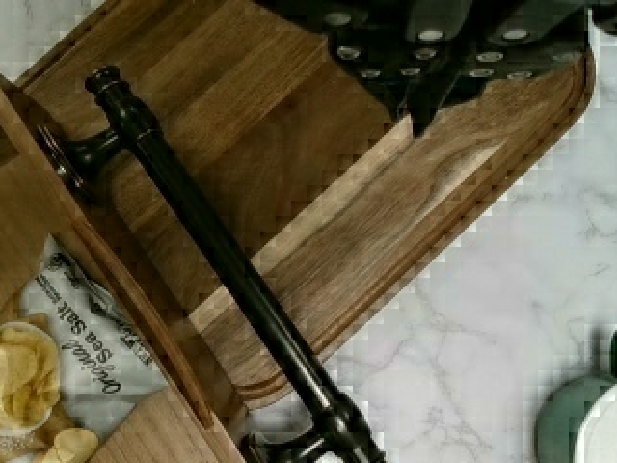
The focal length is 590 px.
Query: Distance from camera to the point at (261, 375): does it exceed 20 centimeters?
Result: yes
Query: Answer this for the image: the dark bar handle at (213, 240) closer to the camera than the point at (396, 224)?
Result: yes
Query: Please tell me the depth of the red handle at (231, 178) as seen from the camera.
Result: I can't find the red handle in this picture.
Query: What's the camera's distance to the point at (552, 132)?
Result: The depth is 44.8 centimeters.
Query: Please determine how far apart the point at (402, 388) and the board at (338, 193) are.
Result: Around 15.0 centimeters.
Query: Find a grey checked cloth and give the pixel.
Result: This image doesn't seem to have a grey checked cloth in it.
